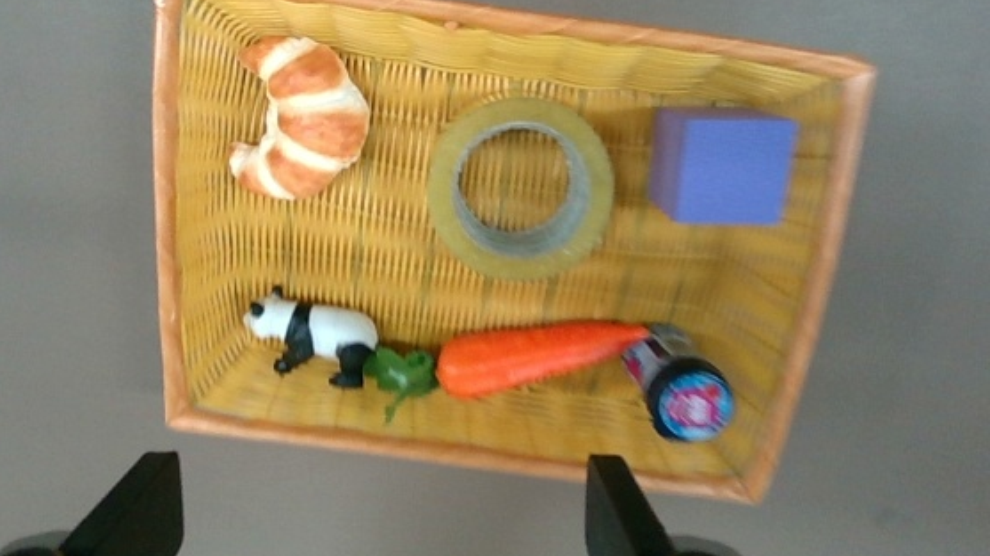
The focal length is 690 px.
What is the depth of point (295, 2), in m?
0.384
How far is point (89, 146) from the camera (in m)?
0.462
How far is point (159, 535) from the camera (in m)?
0.139
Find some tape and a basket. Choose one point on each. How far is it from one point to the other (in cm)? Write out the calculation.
Tape: pixel (546, 249), depth: about 42.4 cm
Basket: pixel (359, 246), depth: about 47.1 cm
Difference in the image plane: about 11.9 cm
Depth difference = 47.1 - 42.4 = 4.7 cm
Distance = sqrt(difference in the image plane^2 + depth difference^2) = sqrt(11.9^2 + 4.7^2) = 12.8 cm
